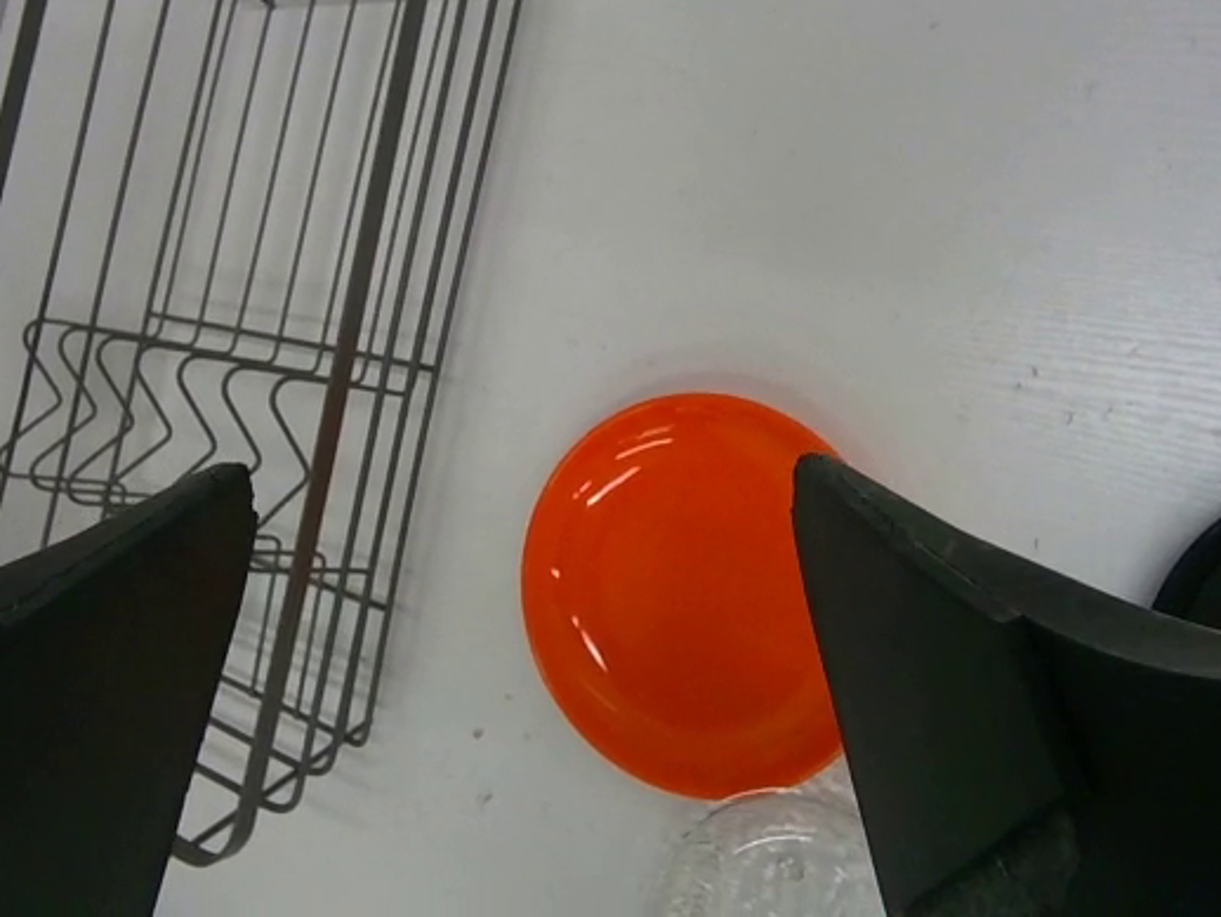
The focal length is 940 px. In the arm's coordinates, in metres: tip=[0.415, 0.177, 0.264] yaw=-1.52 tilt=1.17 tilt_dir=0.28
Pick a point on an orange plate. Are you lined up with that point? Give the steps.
Orange plate: pixel (668, 616)
Spot straight below the gripper: (840, 536)
Offset right in the picture: about -0.070 m
Offset up in the picture: about -0.029 m
Picture right, in the arm's axes = (cos(yaw), sin(yaw)) = (cos(-1.52), sin(-1.52)) = (0.051, -0.999)
Picture up, in the arm's axes = (-sin(yaw), cos(yaw)) = (0.999, 0.051)
Move = offset right * picture right + offset up * picture up = -0.070 * (0.051, -0.999) + (-0.029) * (0.999, 0.051) = (-0.033, 0.068) m
Goal = tip + move = (0.415, 0.177) + (-0.033, 0.068) = (0.382, 0.245) m
Length of the move = sqrt((-0.033)^2 + 0.068^2) = 0.076 m
Lined up (within 0.02 m)? 0.076 >= 0.02, so no
